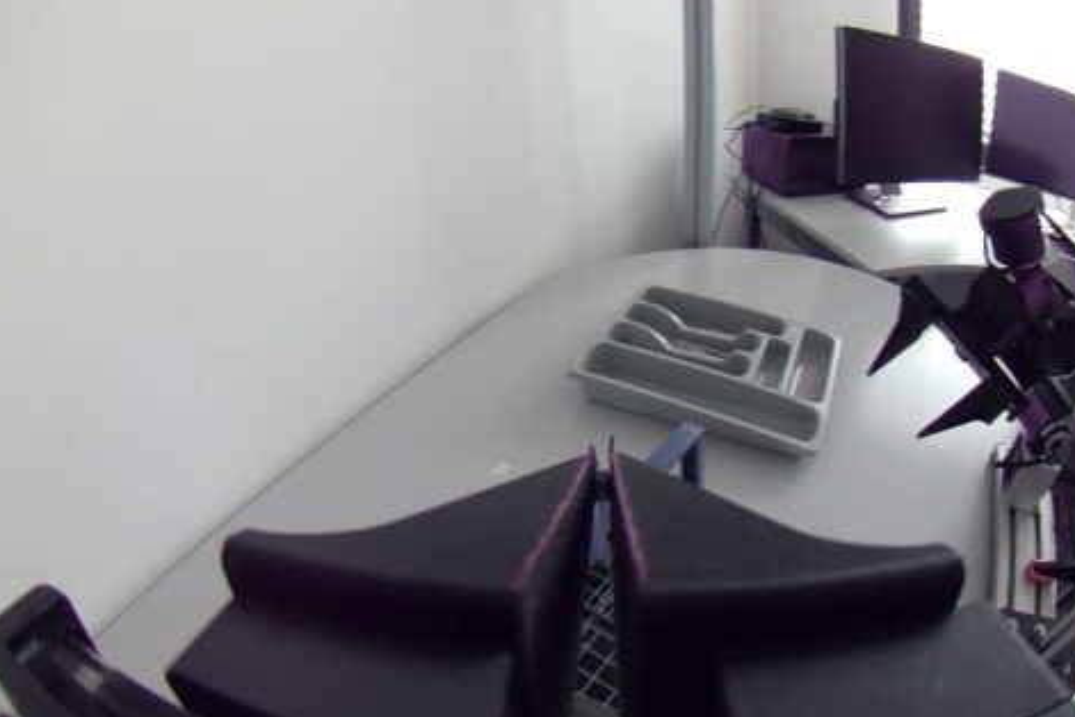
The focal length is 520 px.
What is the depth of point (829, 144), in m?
1.442
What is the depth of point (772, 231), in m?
1.673
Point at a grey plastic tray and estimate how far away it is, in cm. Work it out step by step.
Location: (701, 359)
Opposite edges: (604, 336), (826, 396)
Size in pixels = √((826 - 604)² + (396 - 336)²) = 230 px
Actual size ≈ 35.8 cm
Depth = focal length × actual size / size in pixels = 520 × 35.8 / 230 = 80.9 cm
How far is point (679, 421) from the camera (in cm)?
69.1
